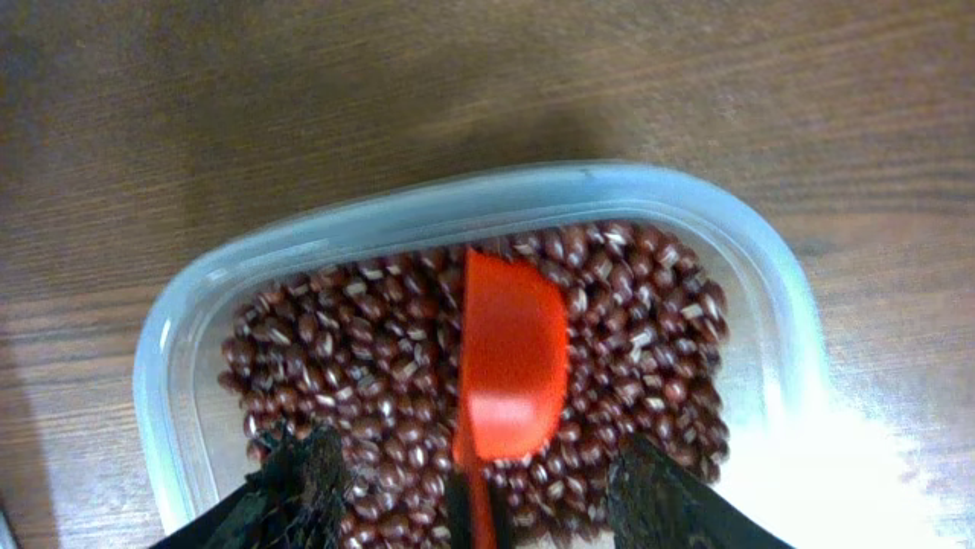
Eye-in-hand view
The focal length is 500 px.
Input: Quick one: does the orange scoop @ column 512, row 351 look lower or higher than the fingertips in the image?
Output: Higher.
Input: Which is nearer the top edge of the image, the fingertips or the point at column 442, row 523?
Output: The fingertips.
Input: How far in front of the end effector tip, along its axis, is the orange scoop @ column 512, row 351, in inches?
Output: 1.4 in.
